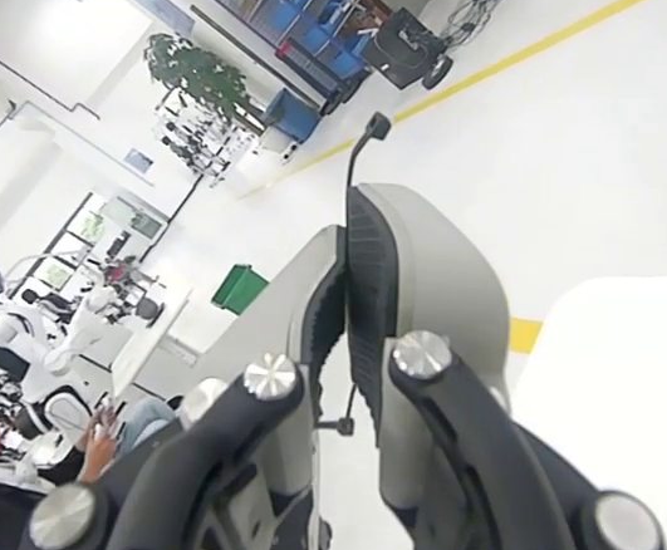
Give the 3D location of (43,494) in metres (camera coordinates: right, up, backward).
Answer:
(-1.022, -0.759, -2.087)

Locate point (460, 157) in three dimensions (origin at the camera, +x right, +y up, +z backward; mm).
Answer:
(609, 572, -2619)

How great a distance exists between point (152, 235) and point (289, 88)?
2600 millimetres

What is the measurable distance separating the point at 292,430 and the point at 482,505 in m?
0.029

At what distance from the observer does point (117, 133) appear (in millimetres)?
6636

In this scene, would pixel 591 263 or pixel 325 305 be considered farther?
pixel 591 263

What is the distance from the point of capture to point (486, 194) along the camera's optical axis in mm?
2226

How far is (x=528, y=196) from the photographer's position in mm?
1979

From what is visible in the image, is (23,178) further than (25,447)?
Yes

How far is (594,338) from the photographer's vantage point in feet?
1.596

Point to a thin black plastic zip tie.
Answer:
(372, 134)

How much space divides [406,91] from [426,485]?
417.5cm

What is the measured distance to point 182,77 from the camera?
5746 mm

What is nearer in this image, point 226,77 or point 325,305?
point 325,305

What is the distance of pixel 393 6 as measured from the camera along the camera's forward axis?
4.033 metres

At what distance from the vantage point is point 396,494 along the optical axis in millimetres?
96

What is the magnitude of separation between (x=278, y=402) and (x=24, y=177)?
750.2cm

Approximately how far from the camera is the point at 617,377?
1.468ft
